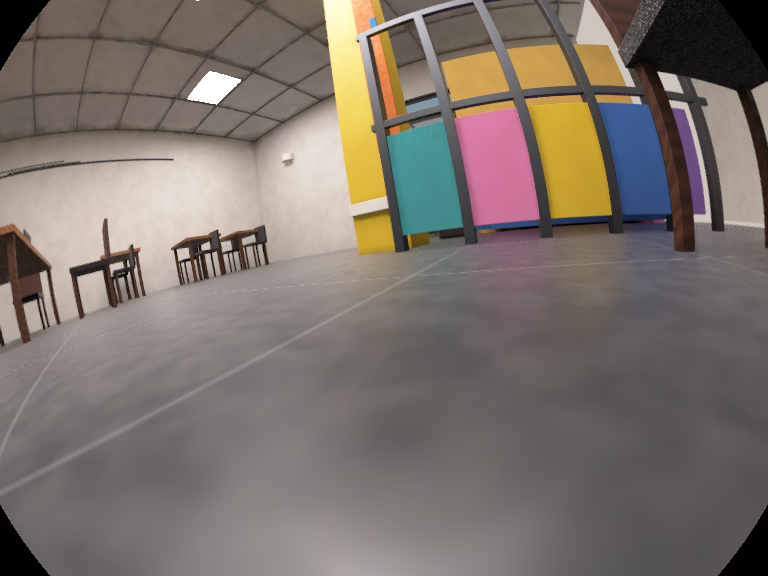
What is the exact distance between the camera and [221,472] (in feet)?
0.238

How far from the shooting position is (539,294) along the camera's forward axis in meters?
0.239

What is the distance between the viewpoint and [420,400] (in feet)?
0.375

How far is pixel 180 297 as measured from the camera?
1.000m

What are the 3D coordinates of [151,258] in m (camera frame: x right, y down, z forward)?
(-4.730, -0.600, 3.928)

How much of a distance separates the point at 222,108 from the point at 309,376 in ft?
21.455

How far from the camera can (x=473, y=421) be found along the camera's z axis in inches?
3.63

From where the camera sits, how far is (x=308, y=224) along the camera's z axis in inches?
232.09

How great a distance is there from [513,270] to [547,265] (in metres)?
0.066

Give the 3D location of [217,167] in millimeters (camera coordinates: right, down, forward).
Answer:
(-4163, -3013, 5265)

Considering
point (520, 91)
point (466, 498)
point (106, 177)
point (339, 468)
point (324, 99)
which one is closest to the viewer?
point (466, 498)

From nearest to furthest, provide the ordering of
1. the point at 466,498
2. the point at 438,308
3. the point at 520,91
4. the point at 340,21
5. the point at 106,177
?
the point at 466,498 < the point at 438,308 < the point at 520,91 < the point at 340,21 < the point at 106,177

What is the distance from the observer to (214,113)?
13.557 feet

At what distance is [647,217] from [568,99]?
7.438ft

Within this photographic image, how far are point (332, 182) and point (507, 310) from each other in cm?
575.4

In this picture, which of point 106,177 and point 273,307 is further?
point 106,177

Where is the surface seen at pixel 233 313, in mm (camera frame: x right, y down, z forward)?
(-253, 43, 397)

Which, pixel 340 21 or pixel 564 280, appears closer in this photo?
pixel 564 280

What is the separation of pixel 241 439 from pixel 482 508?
101 millimetres

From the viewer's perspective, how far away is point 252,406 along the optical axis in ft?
0.402

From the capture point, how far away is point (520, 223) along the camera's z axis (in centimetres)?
141.2

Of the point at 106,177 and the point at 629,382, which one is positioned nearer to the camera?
the point at 629,382

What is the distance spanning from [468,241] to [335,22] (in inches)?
78.39
